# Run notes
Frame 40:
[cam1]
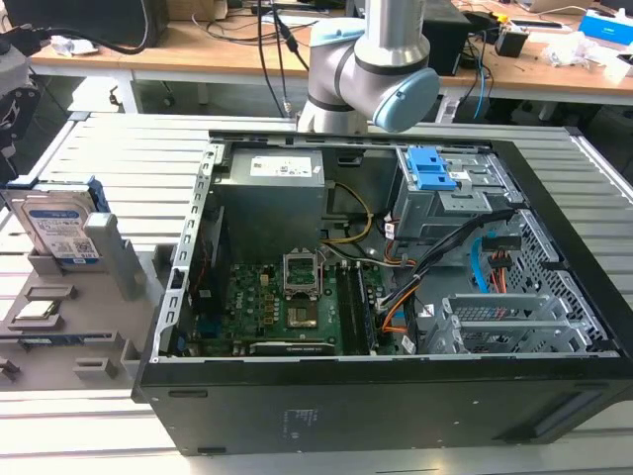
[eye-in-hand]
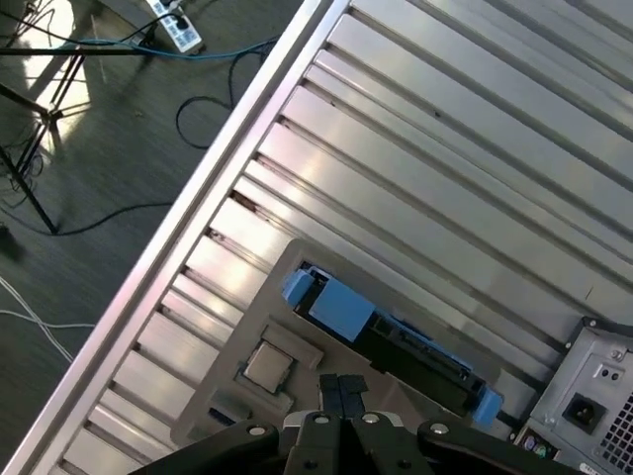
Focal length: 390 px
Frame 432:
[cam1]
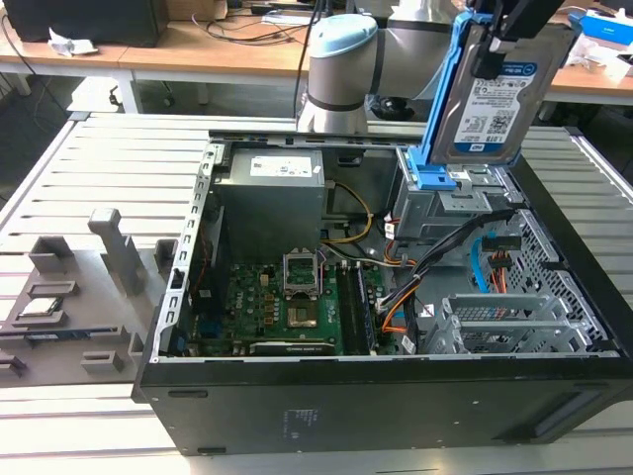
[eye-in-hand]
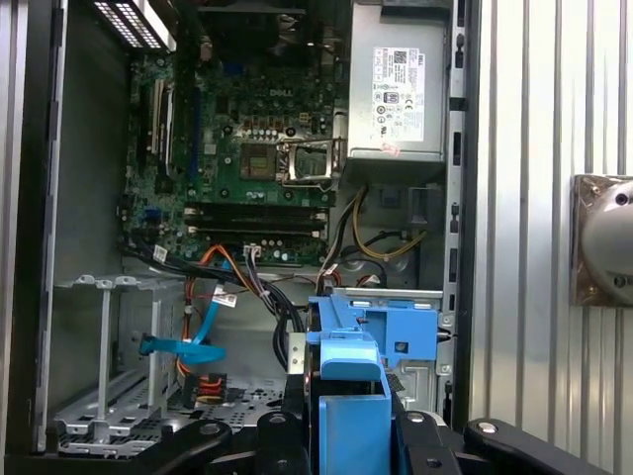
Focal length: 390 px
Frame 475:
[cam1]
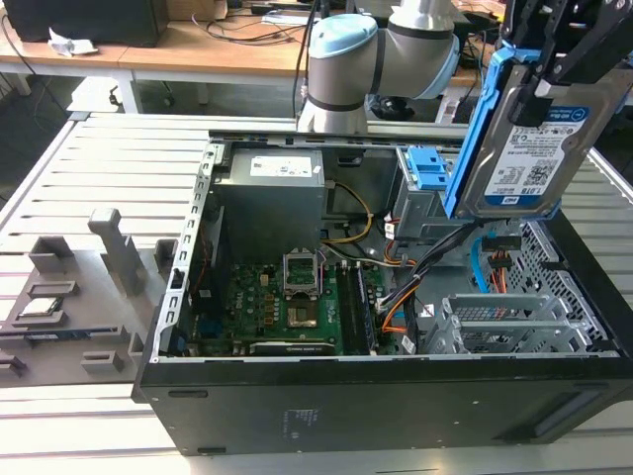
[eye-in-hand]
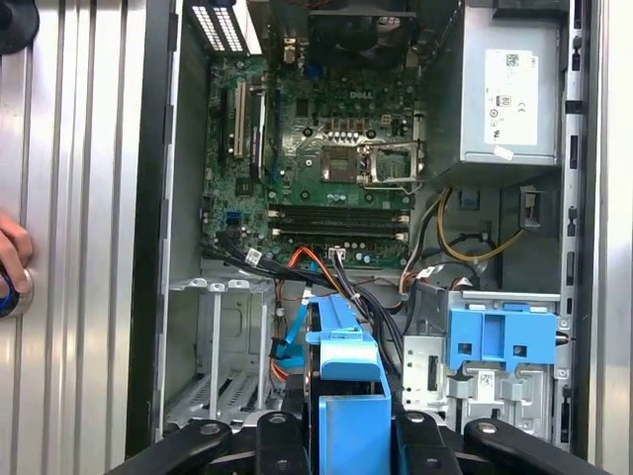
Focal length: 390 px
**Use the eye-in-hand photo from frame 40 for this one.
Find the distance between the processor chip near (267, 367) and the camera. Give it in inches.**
12.9

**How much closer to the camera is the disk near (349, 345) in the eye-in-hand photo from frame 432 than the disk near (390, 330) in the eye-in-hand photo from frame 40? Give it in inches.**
2.4

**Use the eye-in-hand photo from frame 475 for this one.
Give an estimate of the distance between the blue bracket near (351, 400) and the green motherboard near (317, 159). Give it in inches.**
14.7

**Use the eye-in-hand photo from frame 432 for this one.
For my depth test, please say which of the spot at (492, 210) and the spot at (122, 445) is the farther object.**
spot at (492, 210)

